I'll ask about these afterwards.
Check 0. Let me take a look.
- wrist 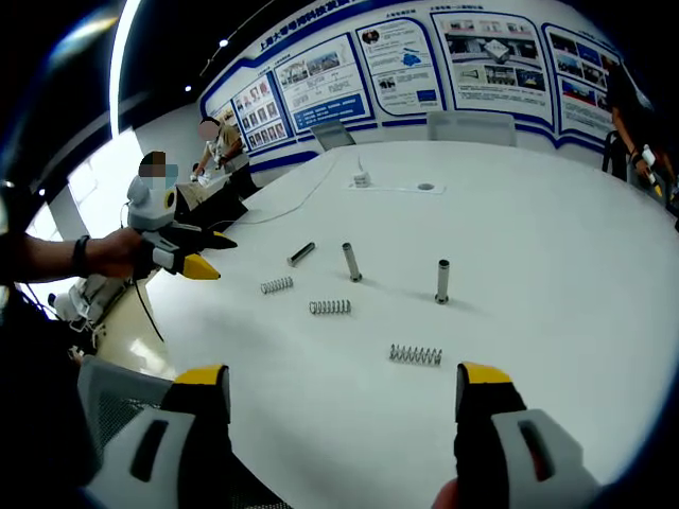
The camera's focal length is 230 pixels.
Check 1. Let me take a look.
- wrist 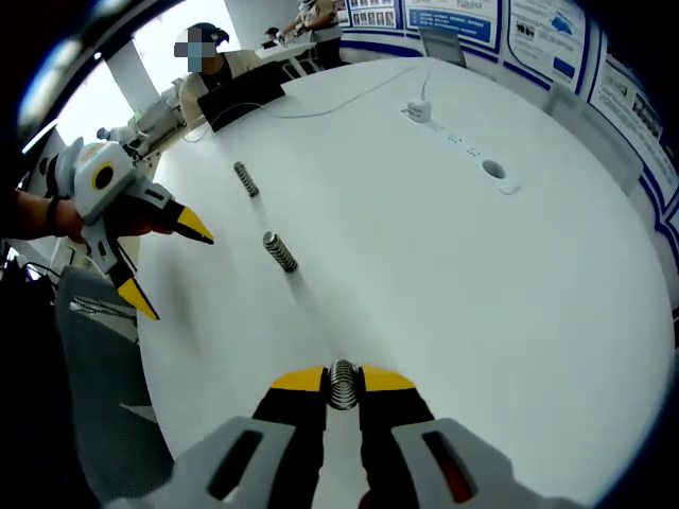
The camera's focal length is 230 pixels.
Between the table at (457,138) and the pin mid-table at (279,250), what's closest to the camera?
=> the pin mid-table
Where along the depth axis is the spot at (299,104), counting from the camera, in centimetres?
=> 42.7 cm
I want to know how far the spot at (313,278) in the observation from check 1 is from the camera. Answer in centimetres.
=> 22.2 cm
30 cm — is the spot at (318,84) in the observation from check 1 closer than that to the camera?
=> nope
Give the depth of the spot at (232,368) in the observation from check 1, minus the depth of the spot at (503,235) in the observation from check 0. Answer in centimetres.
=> -10.5 cm
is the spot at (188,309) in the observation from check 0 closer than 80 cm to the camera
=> yep
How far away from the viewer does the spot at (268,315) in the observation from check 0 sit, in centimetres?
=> 29.7 cm
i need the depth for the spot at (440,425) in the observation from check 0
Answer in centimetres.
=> 14.0 cm
